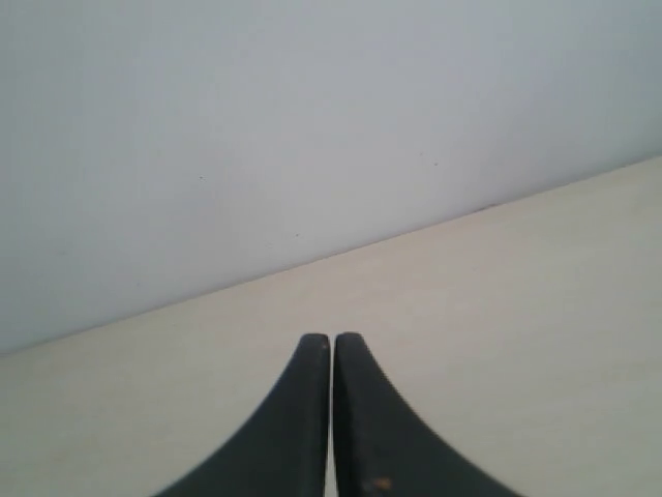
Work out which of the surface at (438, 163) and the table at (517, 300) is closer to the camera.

The table at (517, 300).

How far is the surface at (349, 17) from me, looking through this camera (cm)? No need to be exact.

About 56cm.

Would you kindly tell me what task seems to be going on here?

No clear task can be seen, as the gripper is closed or nearly closed with no object to handle in view.

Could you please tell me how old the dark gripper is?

I'm sorry, but the gripper's age can't be told from a photo.

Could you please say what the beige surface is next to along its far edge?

A pale, wall-like surface

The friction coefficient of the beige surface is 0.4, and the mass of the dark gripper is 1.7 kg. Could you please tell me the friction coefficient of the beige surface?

The friction coefficient of the beige surface is 0.4.

